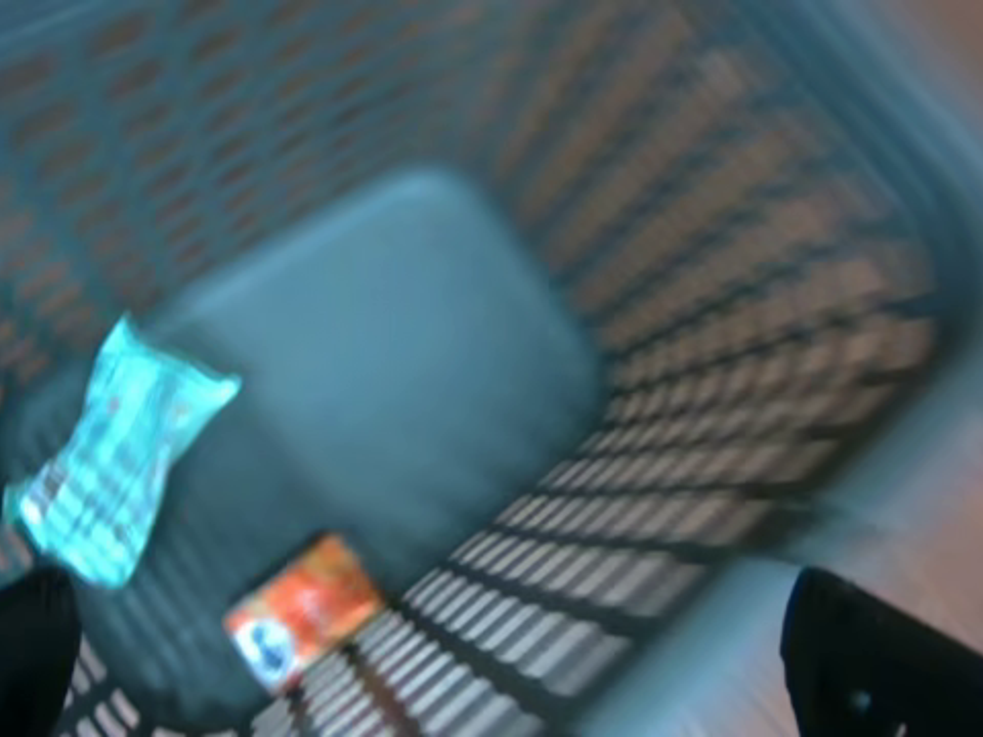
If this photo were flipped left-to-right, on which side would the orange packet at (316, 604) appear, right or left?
right
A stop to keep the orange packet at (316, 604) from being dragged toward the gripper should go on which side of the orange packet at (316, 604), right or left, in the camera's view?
right
